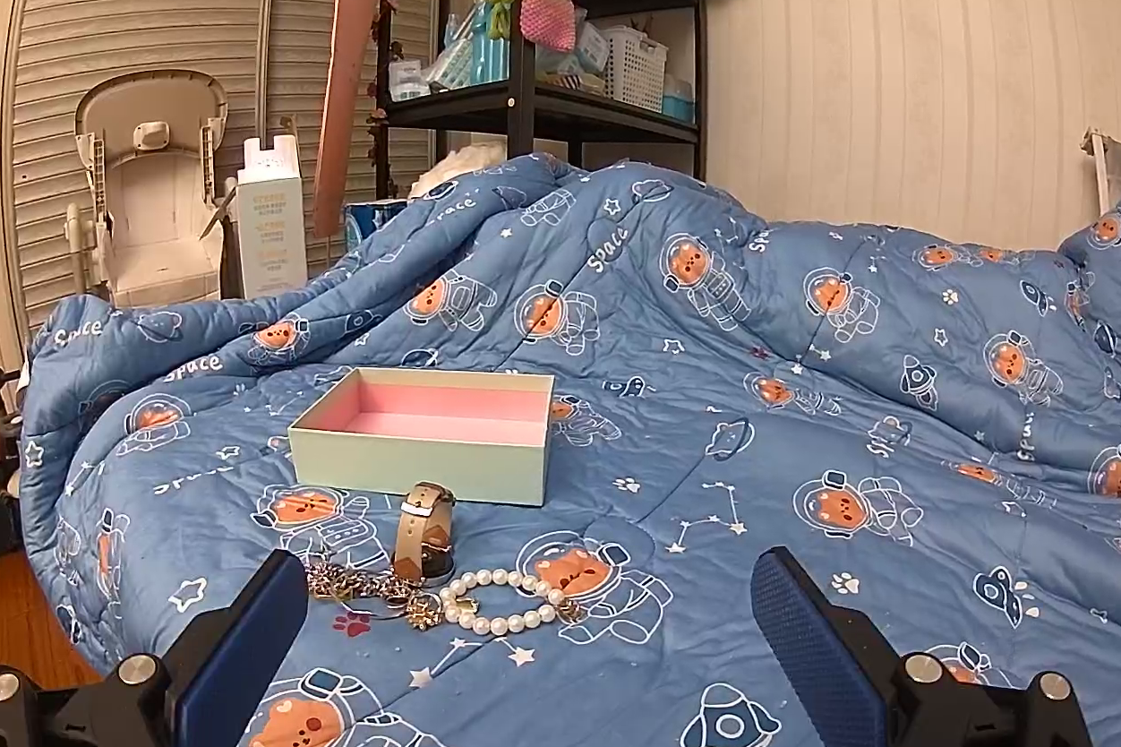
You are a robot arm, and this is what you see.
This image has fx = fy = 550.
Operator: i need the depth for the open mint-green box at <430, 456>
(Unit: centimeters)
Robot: Roughly 39.2cm.
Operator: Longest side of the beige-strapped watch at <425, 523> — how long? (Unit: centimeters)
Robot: Roughly 5.8cm.
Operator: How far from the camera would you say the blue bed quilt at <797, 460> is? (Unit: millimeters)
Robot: Roughly 440mm.
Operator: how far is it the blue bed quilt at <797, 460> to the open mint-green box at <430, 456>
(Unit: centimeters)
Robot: Roughly 31.1cm.
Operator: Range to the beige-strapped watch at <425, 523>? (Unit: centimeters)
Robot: Roughly 30.5cm.
